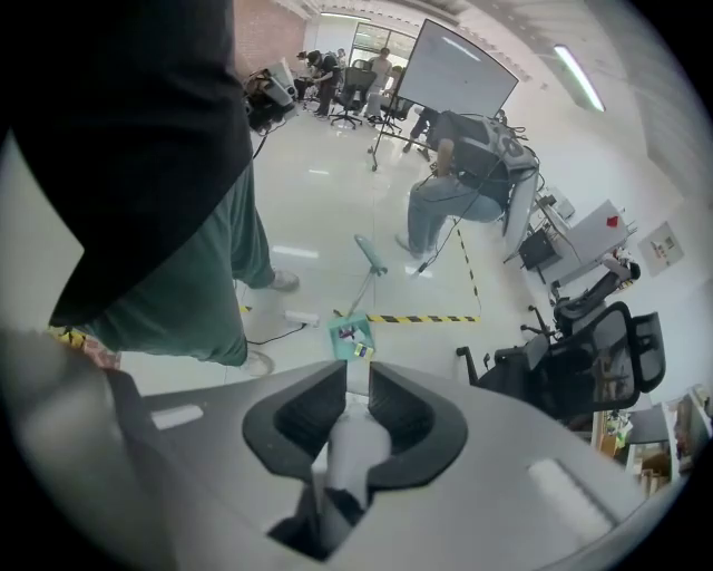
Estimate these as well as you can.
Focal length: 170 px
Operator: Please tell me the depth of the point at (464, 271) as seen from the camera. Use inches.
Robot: ~56.1 inches.
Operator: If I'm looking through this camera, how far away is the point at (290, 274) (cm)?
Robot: ~101.4 centimeters.
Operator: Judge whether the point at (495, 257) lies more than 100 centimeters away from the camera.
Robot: Yes.
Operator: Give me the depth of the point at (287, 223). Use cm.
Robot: ~120.6 centimeters.
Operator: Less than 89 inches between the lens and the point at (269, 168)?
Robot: Yes.
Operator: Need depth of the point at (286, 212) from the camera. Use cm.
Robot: ~125.1 centimeters.
